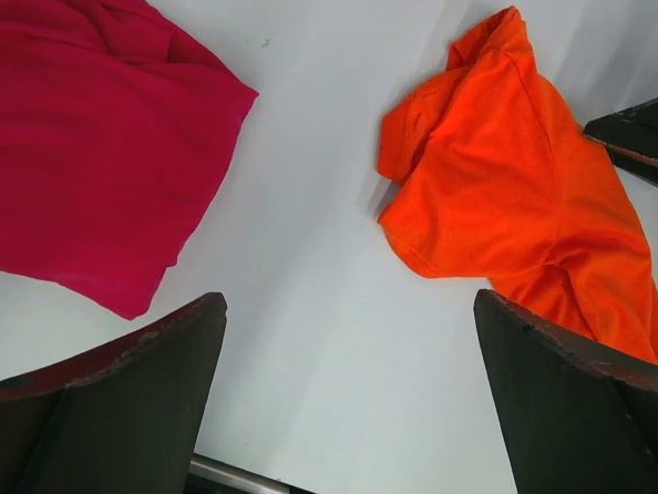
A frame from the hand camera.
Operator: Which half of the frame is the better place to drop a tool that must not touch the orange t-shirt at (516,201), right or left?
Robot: Left
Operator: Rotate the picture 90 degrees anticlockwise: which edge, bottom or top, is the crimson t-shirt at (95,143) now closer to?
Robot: Bottom
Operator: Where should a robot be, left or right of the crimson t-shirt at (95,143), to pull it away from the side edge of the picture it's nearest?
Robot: Right
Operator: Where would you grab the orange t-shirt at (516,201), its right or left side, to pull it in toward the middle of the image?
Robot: Left
